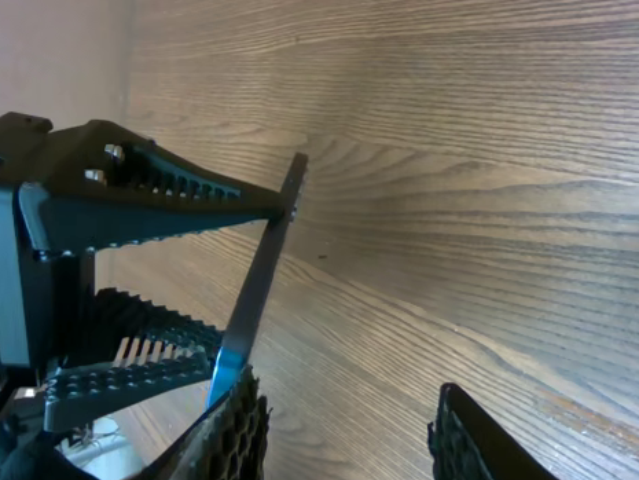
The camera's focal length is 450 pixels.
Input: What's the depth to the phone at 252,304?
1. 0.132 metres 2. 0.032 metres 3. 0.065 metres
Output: 1
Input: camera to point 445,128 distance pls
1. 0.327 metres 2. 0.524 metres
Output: 1
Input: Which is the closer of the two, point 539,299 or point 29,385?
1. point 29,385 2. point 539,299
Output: 1
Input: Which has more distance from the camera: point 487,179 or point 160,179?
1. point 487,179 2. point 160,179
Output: 1
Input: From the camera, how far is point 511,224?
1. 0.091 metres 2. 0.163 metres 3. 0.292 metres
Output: 3
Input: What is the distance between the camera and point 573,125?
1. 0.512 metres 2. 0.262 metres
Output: 2
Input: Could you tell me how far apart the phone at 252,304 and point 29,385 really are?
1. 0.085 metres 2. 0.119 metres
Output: 2
